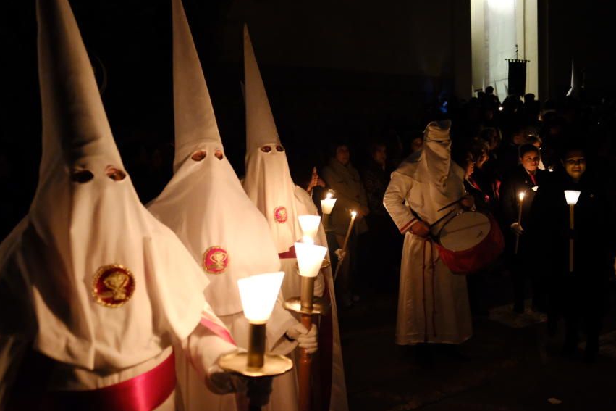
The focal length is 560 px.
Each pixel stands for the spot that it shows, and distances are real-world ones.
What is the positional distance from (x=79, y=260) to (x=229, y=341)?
2.42ft

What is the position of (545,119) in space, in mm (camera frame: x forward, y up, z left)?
(11393, 1705, -4735)

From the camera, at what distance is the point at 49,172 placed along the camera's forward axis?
2.16 metres

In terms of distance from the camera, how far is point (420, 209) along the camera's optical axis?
5696 mm

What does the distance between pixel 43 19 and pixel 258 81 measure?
93.9 inches

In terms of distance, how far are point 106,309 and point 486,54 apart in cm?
1915

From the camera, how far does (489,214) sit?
5.35 meters

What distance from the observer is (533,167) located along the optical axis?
765 cm

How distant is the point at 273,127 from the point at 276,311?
2.04m

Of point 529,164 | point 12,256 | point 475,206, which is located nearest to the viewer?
point 12,256

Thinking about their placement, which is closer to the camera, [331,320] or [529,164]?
[331,320]

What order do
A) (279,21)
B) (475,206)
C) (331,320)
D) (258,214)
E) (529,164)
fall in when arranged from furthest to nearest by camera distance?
(279,21), (529,164), (475,206), (331,320), (258,214)

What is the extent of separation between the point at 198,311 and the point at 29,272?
707mm

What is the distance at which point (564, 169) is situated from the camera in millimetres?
5958

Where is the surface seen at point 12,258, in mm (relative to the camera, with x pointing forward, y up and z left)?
(2110, -202, 1129)

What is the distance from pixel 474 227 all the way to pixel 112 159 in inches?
148

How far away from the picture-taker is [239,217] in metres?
3.27

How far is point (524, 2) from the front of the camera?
19059 mm

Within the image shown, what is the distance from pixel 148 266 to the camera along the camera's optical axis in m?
2.36

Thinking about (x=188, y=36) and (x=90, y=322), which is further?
(x=188, y=36)

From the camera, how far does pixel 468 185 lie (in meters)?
7.10

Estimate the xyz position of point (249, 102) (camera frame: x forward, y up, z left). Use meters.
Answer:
(4.56, 0.84, 0.48)

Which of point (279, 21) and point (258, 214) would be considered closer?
point (258, 214)
